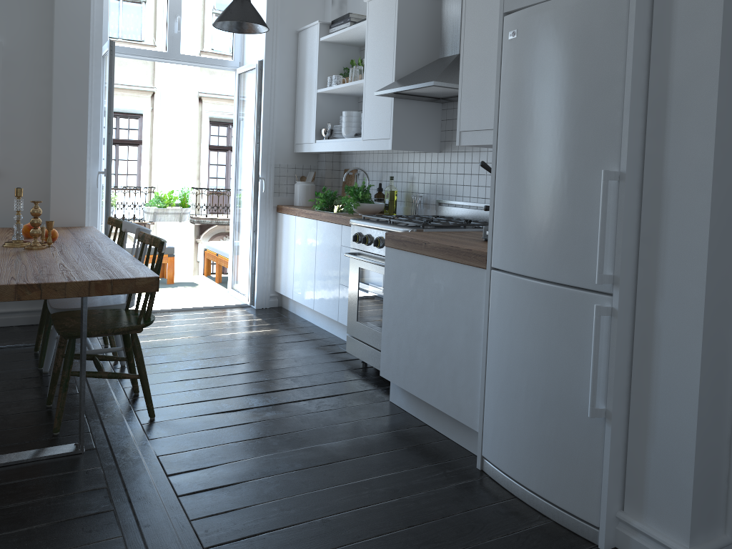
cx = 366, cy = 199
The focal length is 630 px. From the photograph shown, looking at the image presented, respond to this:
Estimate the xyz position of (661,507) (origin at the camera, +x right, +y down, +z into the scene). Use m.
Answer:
(0.90, 0.93, 1.91)

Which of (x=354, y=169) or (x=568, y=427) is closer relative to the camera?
(x=568, y=427)

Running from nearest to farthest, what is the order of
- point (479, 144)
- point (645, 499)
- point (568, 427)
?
point (645, 499) < point (568, 427) < point (479, 144)

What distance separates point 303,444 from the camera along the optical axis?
2.69m

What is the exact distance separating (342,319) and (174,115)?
976 cm

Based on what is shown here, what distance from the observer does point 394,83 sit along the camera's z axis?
387 cm

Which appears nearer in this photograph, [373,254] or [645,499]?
[645,499]

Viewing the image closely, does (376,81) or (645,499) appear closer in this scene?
(645,499)

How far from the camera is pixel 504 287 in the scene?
2.40m

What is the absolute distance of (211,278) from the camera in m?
6.68

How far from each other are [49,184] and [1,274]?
85.1 inches

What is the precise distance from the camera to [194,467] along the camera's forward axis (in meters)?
2.44

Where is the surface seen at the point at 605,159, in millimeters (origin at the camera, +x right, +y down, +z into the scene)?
(764, -127, 2012)

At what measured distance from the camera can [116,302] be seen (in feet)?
10.8

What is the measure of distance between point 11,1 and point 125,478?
347cm

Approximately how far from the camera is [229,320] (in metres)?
4.84

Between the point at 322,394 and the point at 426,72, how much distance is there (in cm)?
190

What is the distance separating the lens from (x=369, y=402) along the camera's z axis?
3240 millimetres

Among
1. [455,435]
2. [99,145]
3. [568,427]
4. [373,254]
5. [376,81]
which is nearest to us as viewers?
[568,427]

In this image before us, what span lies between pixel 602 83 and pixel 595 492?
132 centimetres

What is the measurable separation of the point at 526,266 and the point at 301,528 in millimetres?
1173

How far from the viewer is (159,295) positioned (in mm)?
5417

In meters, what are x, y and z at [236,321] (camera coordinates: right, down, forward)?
(-0.99, 0.94, 4.84)
